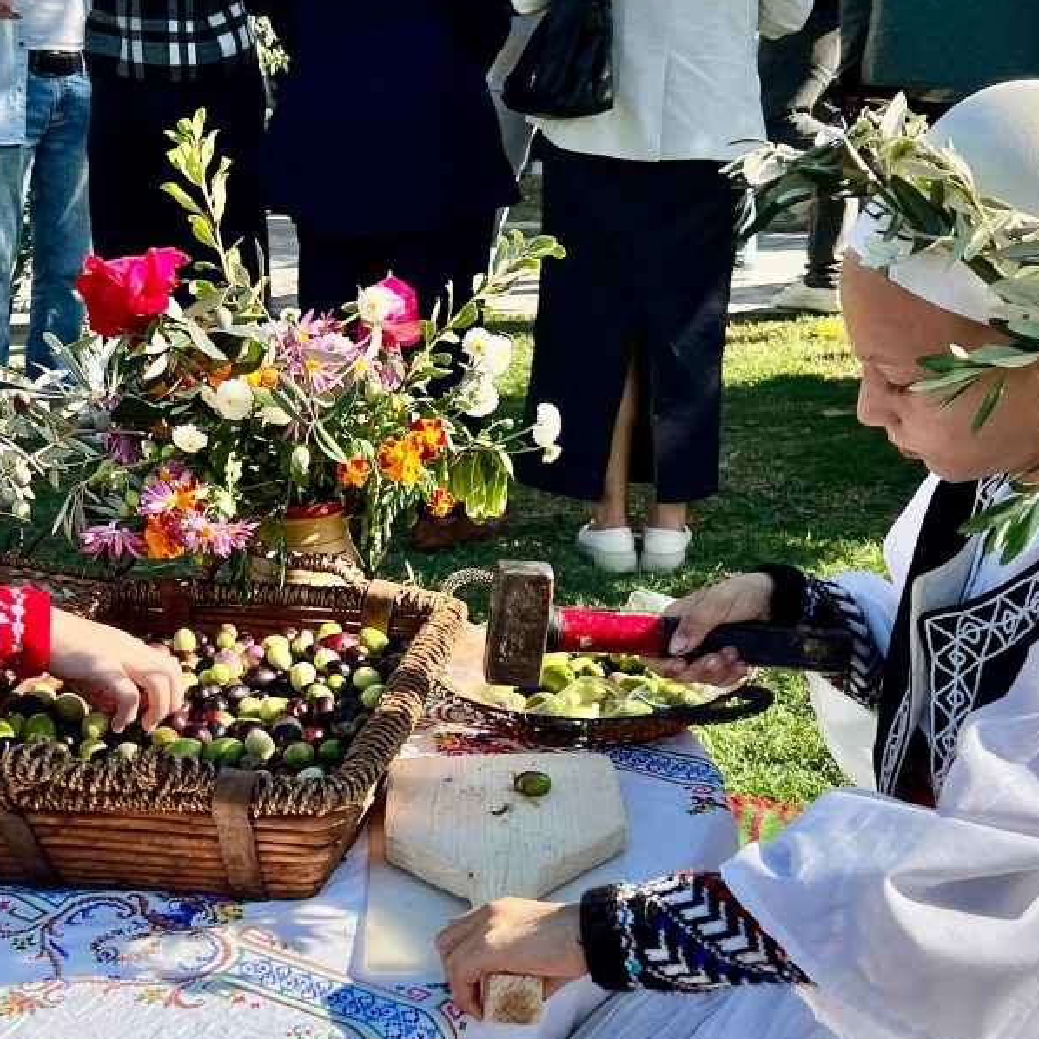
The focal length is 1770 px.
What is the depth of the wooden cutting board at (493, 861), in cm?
191.2
